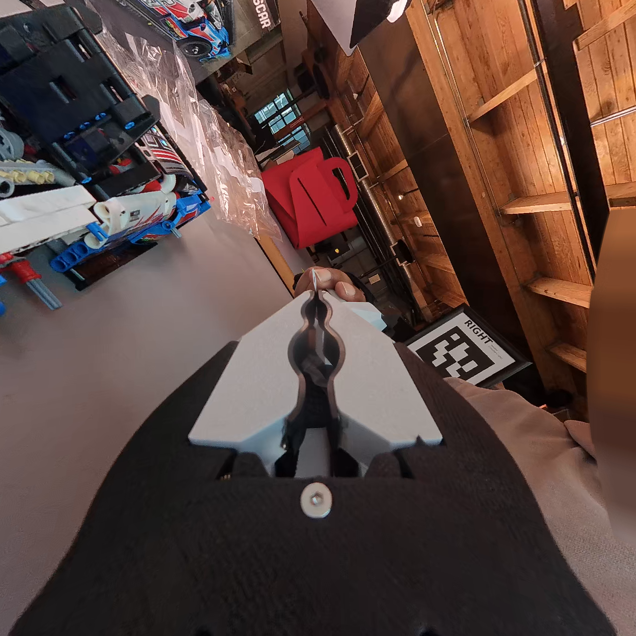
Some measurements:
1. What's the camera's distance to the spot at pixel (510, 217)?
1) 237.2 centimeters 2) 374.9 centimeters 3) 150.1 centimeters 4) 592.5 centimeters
2) 374.9 centimeters
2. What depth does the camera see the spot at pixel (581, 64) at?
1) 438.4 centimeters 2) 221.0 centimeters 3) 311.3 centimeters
2) 221.0 centimeters
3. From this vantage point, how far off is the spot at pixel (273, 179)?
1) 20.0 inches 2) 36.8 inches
2) 36.8 inches
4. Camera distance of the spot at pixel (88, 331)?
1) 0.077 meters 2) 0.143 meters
2) 0.143 meters
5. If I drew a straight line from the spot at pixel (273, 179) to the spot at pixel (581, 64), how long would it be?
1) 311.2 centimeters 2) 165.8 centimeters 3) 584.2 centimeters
1) 311.2 centimeters
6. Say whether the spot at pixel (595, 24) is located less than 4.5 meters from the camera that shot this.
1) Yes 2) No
1) Yes
